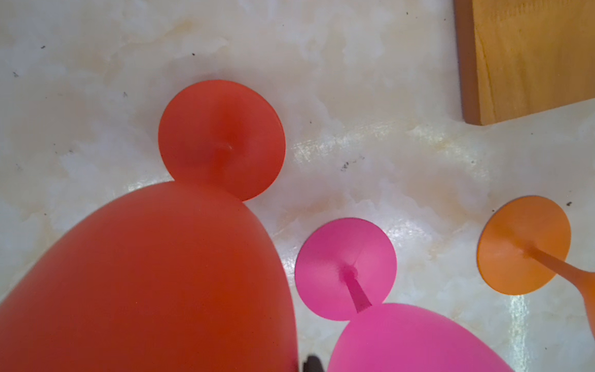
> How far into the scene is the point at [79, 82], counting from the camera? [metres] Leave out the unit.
0.203
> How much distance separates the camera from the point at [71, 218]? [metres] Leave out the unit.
0.221
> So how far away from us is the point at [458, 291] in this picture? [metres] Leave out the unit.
0.268
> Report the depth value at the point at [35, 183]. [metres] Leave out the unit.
0.214
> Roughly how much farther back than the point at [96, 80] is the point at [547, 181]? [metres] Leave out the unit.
0.050
